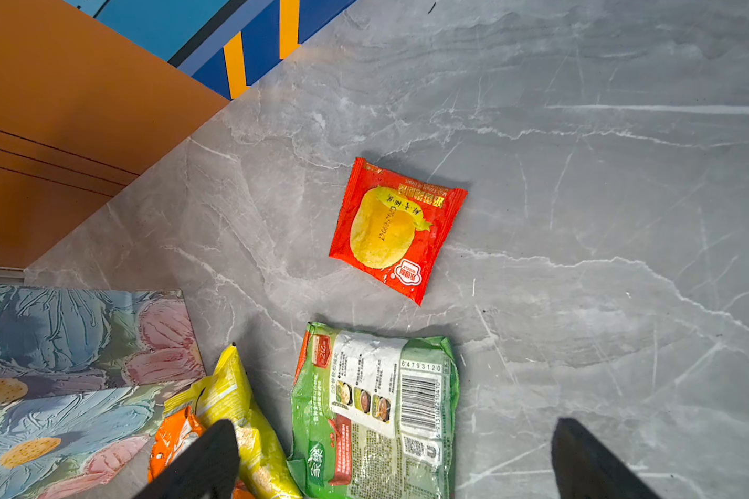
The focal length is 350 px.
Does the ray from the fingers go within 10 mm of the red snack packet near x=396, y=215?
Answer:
no
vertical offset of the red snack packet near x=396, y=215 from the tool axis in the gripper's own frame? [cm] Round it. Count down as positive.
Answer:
2
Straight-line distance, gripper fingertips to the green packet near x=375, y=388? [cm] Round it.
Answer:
17
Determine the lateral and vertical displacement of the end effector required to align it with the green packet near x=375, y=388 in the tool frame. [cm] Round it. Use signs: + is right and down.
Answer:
(-2, 12)
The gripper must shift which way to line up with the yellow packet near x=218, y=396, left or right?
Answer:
left
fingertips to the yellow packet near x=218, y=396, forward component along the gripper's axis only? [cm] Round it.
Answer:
15
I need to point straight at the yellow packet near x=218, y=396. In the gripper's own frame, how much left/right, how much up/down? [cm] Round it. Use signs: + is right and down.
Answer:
(-15, 16)
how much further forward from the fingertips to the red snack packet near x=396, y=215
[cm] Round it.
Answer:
19
